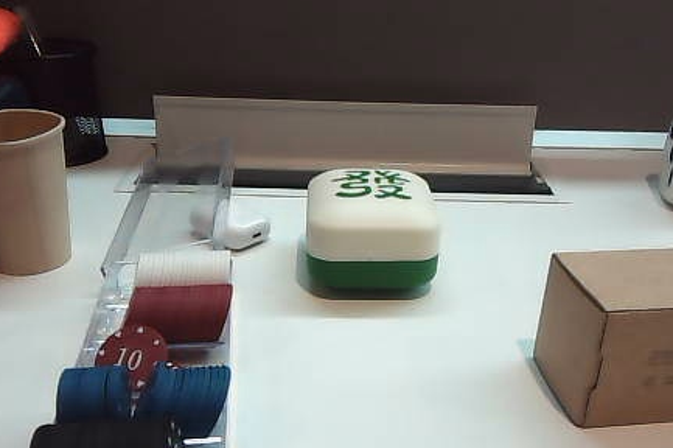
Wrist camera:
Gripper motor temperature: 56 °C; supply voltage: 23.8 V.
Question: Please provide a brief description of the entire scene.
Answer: A white tabletop holds several objects, with a white-and-green rounded case bearing green markings near the centre. To the left are a paper cup, a black mesh container, a white earbud and a clear holder of coloured chips. A brown cardboard box stands on the right.

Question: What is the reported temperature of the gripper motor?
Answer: The gripper motor temperature is 56 °C.

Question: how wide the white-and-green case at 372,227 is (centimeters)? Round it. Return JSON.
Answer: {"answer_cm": 8}

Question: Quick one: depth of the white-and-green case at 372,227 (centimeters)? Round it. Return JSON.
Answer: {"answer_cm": 44}

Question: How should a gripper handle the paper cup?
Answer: Gently, to avoid crushing its sides.

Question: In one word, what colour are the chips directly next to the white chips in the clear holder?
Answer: Red

